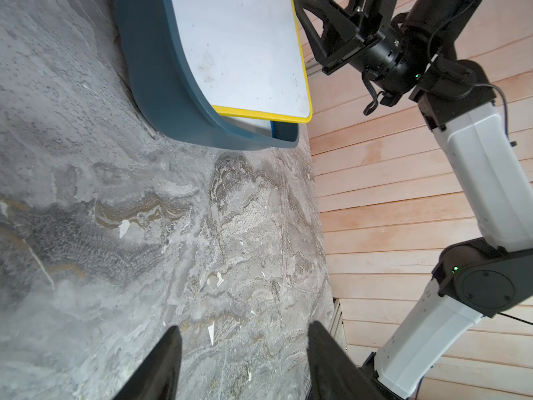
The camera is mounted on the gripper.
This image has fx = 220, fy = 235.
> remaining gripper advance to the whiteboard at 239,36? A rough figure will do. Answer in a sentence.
Along where the gripper points, the separation between its tips and the whiteboard at 239,36 is 18 centimeters.
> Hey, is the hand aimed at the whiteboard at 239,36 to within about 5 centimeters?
no
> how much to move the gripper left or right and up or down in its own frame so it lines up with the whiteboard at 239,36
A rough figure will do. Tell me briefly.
You'd move 1 centimeter left and 12 centimeters up.
